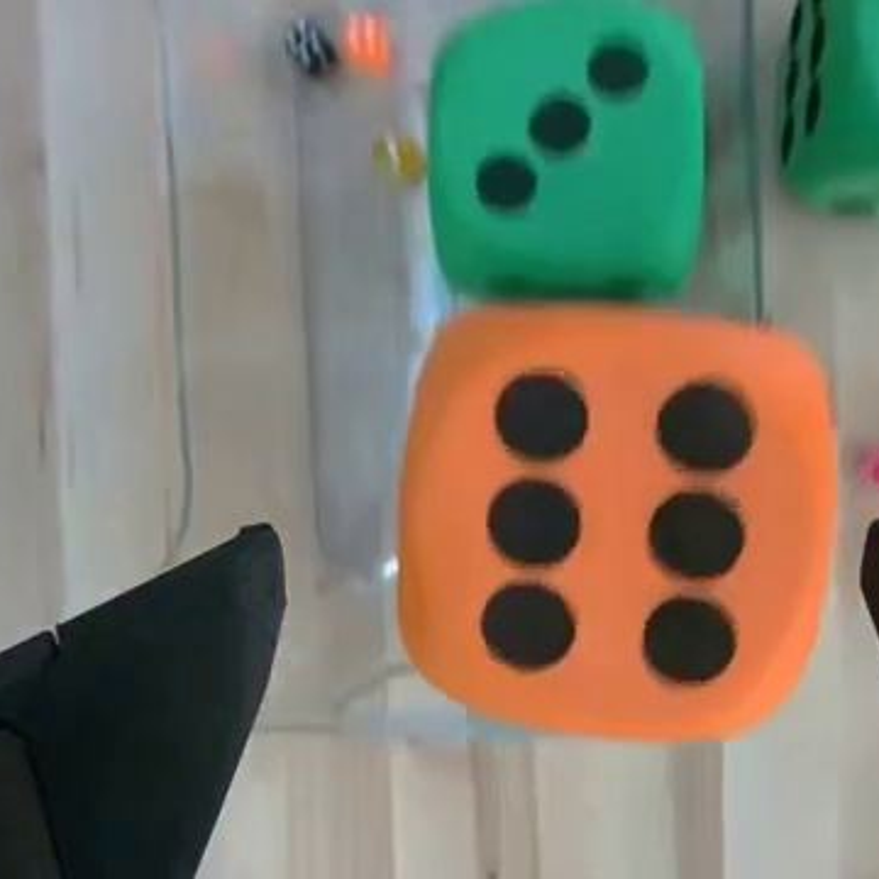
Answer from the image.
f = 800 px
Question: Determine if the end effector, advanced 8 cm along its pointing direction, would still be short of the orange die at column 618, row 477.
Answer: no

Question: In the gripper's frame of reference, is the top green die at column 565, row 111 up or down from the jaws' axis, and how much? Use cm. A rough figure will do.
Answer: up: 6 cm

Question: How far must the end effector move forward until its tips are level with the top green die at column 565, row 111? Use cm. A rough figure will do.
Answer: 14 cm

